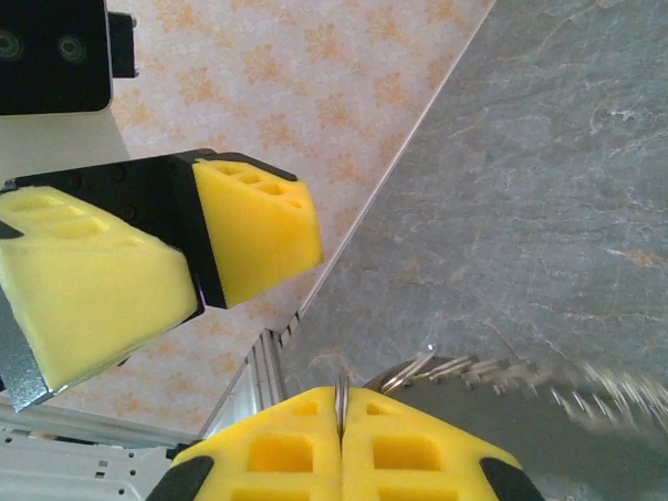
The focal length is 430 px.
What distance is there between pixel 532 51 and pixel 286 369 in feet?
1.738

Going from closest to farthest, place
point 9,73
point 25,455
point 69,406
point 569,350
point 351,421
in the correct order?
1. point 351,421
2. point 9,73
3. point 569,350
4. point 25,455
5. point 69,406

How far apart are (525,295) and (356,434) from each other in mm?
315

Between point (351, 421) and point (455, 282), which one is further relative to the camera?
point (455, 282)

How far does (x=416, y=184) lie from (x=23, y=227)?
49.4cm

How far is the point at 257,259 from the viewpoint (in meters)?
0.151

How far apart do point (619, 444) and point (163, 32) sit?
0.640 meters

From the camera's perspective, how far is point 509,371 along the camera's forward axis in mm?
331

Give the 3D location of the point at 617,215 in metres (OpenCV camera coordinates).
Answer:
(0.205, -0.026, 0.304)

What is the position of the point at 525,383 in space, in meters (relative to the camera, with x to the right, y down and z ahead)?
(0.142, 0.098, 0.315)

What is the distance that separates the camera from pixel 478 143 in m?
0.476

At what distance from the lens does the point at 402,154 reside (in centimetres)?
61.6

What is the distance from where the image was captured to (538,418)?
0.294 metres

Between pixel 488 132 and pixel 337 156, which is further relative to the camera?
pixel 337 156

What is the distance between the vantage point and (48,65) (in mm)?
143

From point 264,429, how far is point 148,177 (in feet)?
0.413

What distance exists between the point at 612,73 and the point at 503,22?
21.6cm

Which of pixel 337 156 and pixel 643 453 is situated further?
pixel 337 156

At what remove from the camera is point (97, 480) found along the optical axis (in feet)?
1.401

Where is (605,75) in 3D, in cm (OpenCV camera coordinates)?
(23.4, -15.1, 36.2)

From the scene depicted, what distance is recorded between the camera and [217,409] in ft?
2.738

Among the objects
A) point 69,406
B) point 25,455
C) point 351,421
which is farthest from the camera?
point 69,406

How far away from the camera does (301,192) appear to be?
5.82 inches
